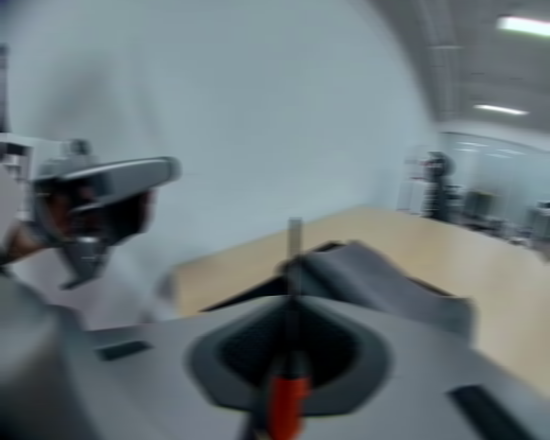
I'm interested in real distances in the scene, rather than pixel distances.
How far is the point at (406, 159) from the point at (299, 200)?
A straight line from the point at (406, 159) to the point at (299, 200) would be 70.6 inches long.

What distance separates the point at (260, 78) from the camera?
The z-distance from the camera to the point at (260, 78) is 15.9 inches.

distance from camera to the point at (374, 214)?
The point at (374, 214) has a depth from the camera of 28.1 inches.

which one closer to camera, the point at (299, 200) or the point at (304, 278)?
Comparing the point at (299, 200) and the point at (304, 278), the smaller distance from the camera belongs to the point at (304, 278).

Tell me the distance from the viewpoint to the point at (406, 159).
The point at (406, 159) appears at a camera distance of 57.4 inches.

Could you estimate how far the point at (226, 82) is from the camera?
Relative to the camera, the point at (226, 82) sits at a depth of 14.1 inches.

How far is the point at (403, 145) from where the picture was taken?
From the lens, the point at (403, 145) is about 50.6 inches away.

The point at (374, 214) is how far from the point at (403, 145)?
The straight-line distance between the point at (403, 145) and the point at (374, 214) is 50.5 inches.

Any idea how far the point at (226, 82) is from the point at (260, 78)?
Measured point to point, the point at (226, 82) and the point at (260, 78) are 4.5 inches apart.

